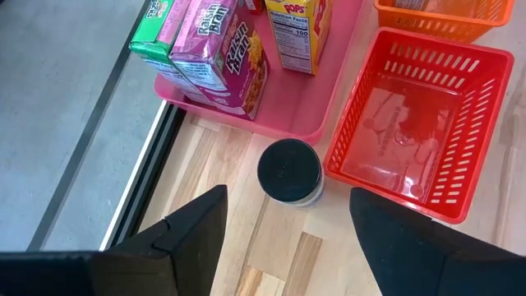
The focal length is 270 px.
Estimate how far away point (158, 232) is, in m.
0.067
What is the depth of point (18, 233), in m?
1.346
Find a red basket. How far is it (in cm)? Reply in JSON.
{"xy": [427, 141], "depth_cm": 26.8}
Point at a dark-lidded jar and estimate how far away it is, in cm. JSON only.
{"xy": [289, 172], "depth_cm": 18.2}
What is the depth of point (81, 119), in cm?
143.5
